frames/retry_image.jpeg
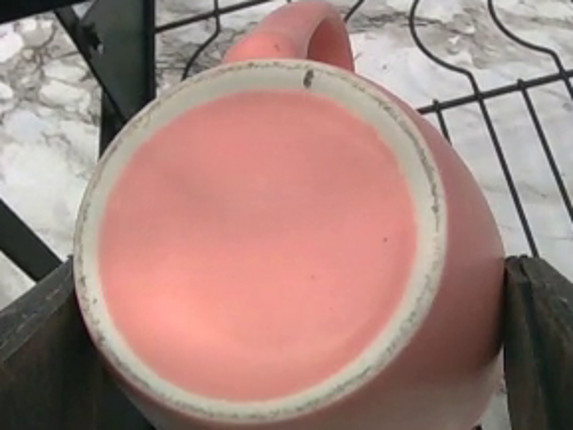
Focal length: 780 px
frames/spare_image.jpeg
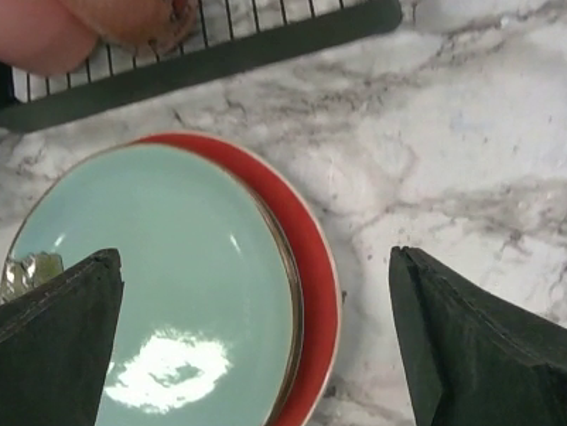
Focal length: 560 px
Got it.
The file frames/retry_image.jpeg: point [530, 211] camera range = 30.4 centimetres.
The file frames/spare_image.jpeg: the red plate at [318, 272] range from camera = 30.7 centimetres.
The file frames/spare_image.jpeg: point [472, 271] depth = 31.1 centimetres.
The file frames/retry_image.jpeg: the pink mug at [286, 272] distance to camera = 11.4 centimetres.
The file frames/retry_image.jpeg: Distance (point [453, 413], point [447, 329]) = 2.1 centimetres.
